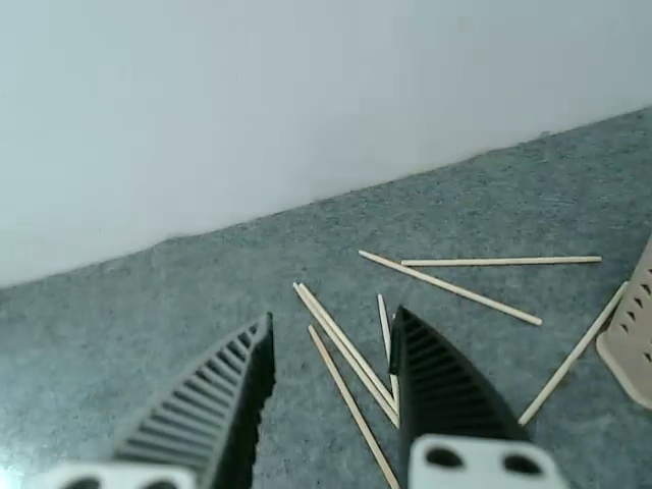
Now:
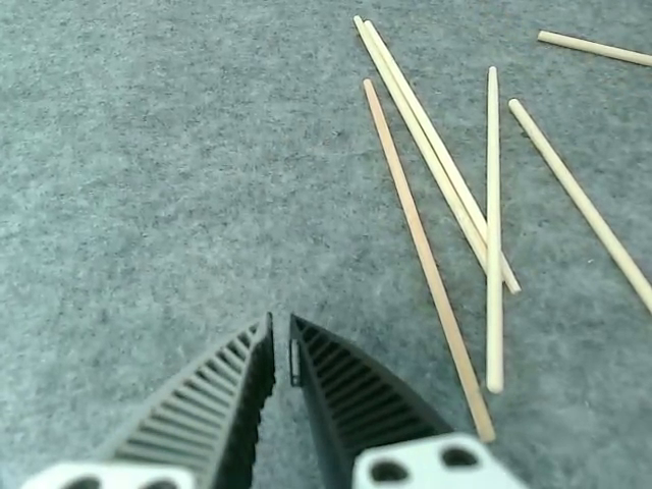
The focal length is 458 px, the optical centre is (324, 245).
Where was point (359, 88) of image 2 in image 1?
[306, 331]
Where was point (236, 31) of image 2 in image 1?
[227, 312]
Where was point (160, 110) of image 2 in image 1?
hidden
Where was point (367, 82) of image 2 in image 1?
[310, 326]
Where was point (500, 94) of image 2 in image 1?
[387, 310]
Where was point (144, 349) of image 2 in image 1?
out of view
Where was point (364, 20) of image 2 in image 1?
[298, 282]
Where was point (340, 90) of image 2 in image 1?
[296, 336]
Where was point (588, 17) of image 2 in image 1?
[428, 239]
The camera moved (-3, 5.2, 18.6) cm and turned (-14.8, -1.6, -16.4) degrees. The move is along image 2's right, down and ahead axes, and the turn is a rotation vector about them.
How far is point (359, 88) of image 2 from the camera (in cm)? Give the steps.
Same point in image 1: (306, 331)
Lens distortion: small
Without the rotation = (306, 331) rotated by (14.8, 1.6, 16.4) degrees = (312, 207)
Parallax in y = 207 - 88 = 119 px
Pixels from centre = 207 - 245 = -38 px
Depth = (focal length · move down - pixels from centre · move ahead) / parallax = (458 · 5.2 - (-38) · 18.6) / 119 = (2381.6 - (-706.8)) / 119 = 3088.4 / 119 = 26.0 cm
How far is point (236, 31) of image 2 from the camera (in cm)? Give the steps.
Same point in image 1: (227, 312)
Lens distortion: small
Without the rotation = (227, 312) rotated by (14.8, 1.6, 16.4) degrees = (242, 166)
Parallax in y = 166 - 31 = 135 px
Pixels from centre = 166 - 245 = -79 px
Depth = (focal length · move down - pixels from centre · move ahead) / parallax = (458 · 5.2 - (-79) · 18.6) / 135 = (2381.6 - (-1469.4)) / 135 = 3851 / 135 = 28.5 cm
